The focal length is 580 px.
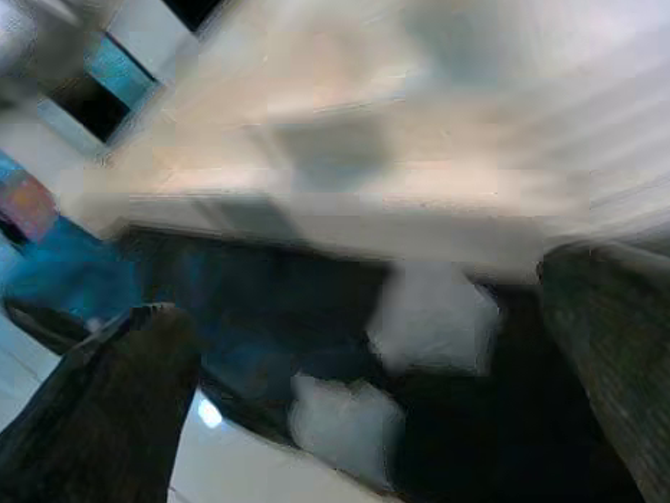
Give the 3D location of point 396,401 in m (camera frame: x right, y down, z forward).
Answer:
(0.020, 0.050, 0.197)

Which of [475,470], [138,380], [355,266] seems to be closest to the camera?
[138,380]

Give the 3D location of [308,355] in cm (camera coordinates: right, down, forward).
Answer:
(-1.1, 4.2, 23.5)

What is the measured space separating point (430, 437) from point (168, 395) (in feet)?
0.378

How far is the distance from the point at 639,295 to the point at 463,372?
114 mm

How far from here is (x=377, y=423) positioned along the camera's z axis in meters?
0.198

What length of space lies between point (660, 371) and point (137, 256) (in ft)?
1.184

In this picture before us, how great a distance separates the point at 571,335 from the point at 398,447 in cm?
10.9

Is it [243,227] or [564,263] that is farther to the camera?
[243,227]

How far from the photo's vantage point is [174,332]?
0.303 ft

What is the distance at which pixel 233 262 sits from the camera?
312mm

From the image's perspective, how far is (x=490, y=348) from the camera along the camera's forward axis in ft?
0.609

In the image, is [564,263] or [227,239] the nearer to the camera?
[564,263]

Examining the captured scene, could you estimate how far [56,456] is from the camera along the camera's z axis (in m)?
0.062

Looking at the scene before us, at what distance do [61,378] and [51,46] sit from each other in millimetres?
136

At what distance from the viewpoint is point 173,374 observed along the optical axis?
3.52 inches

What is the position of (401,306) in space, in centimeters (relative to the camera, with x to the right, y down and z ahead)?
(2.5, 2.1, 22.1)

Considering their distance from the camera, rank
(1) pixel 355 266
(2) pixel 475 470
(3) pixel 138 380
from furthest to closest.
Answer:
(1) pixel 355 266
(2) pixel 475 470
(3) pixel 138 380

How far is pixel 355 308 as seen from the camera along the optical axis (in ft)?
0.777

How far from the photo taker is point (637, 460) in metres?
0.076

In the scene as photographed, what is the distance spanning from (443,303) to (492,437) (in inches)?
2.04

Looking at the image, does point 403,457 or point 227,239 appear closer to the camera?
point 403,457

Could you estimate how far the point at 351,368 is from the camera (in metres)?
0.218
